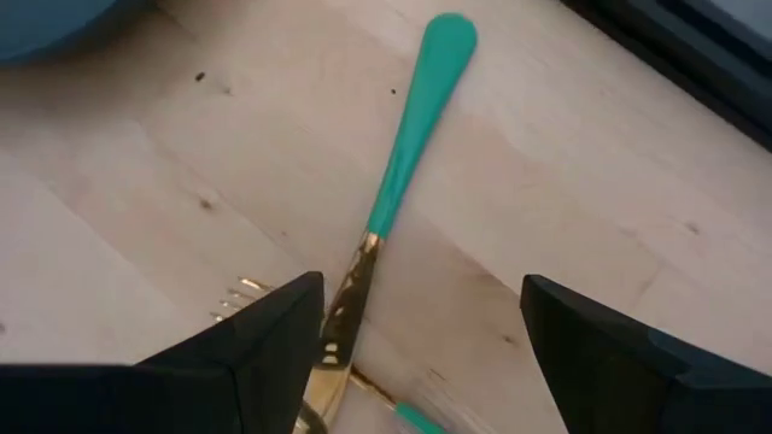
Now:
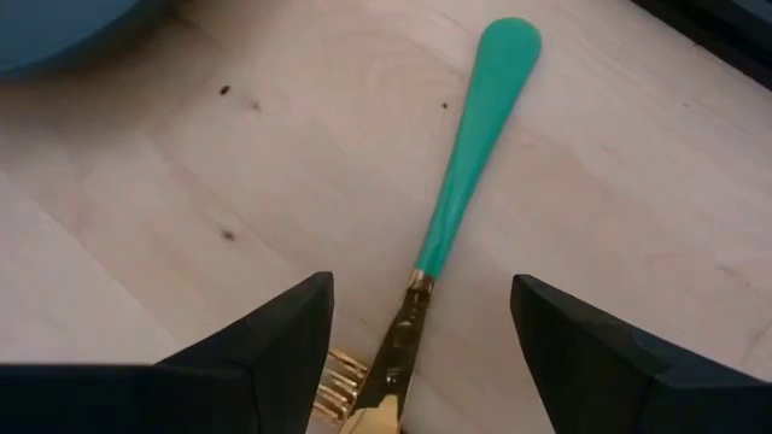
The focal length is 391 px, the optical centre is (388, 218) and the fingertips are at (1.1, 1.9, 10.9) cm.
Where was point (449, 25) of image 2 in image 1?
[398, 20]
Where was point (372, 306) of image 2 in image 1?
[328, 263]
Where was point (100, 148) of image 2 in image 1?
[90, 129]
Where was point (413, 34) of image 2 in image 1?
[366, 27]
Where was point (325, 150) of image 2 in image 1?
[288, 130]
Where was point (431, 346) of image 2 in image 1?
[379, 297]
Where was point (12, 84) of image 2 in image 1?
[13, 71]
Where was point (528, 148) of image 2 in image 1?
[464, 128]
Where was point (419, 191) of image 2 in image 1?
[369, 163]
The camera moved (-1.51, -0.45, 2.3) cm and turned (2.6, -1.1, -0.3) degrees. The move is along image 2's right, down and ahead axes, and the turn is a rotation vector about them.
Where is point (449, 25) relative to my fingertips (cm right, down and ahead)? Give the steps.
Match in image 1: (398, 20)
Lens distortion: small
With the camera's turn undone = (398, 20) rotated by (-2.6, 1.1, 0.3) degrees = (406, 42)
Shift in x = 406 - 449 = -43 px
Pixels from centre = 406 - 388 = 18 px
Depth = (focal length * move right - pixels from centre * move ahead) / shift = (391 * (-1.51) - 18 * 2.3) / (-43) = (-590.41 - 41.4) / (-43) = -631.81 / (-43) = 14.7 cm
Right of the camera = (x - centre x) * depth / focal length = (449 - 388) * 14.7 / 391 = 2.3 cm
Down from the camera = (y - centre y) * depth / focal length = (25 - 218) * 14.7 / 391 = -7.3 cm
Offset = (right, down, depth) - fingertips = (2.3, -7.3, 14.7) - (1.1, 1.9, 10.9) = (1.2, -9.2, 3.8) cm
Between the fingers? no
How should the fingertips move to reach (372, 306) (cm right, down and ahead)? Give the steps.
Match in image 1: (328, 263)
Lens distortion: small
With the camera's turn undone = (328, 263) rotated by (-2.6, 1.1, 0.3) degrees = (335, 281)
Shift in x = 335 - 372 = -37 px
Pixels from centre = 335 - 388 = -53 px
Depth = (focal length * move right - pixels from centre * move ahead) / shift = (391 * (-1.51) - (-53) * 2.3) / (-37) = (-590.41 - (-121.9)) / (-37) = -468.51 / (-37) = 12.7 cm
Right of the camera = (x - centre x) * depth / focal length = (372 - 388) * 12.7 / 391 = -0.5 cm
Down from the camera = (y - centre y) * depth / focal length = (306 - 218) * 12.7 / 391 = 2.9 cm
Offset = (right, down, depth) - fingertips = (-0.5, 2.9, 12.7) - (1.1, 1.9, 10.9) = (-1.6, 1.0, 1.8) cm
Between the fingers? maybe
